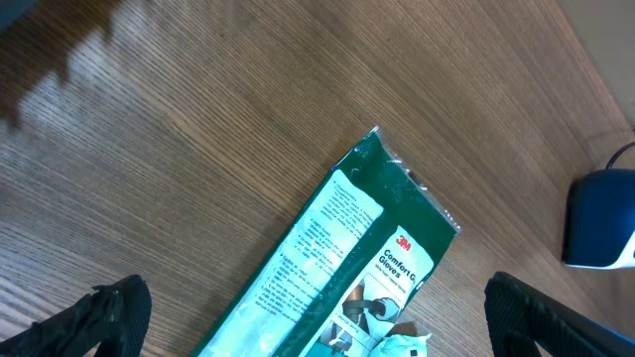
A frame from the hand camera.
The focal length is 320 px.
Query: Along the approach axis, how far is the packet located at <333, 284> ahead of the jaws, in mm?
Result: 116 millimetres.
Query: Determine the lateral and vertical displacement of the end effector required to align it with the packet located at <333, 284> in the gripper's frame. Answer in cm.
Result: Right by 1.3 centimetres, then down by 10.9 centimetres.
